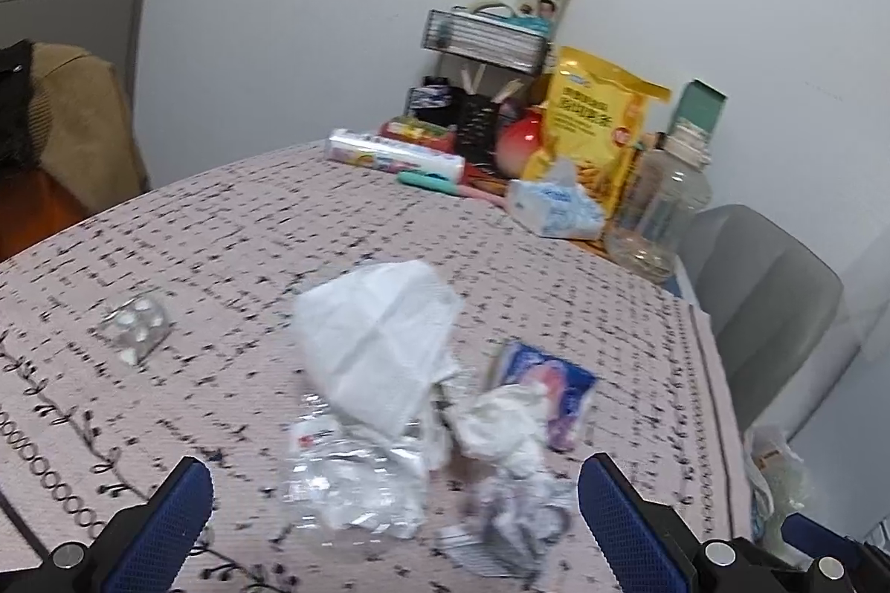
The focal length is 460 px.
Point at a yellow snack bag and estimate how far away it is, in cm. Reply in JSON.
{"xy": [593, 119], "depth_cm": 67.2}
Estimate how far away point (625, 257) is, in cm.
60.2
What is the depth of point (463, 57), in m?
0.848
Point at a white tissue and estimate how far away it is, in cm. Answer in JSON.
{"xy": [375, 330], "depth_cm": 21.4}
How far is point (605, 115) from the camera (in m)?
0.664
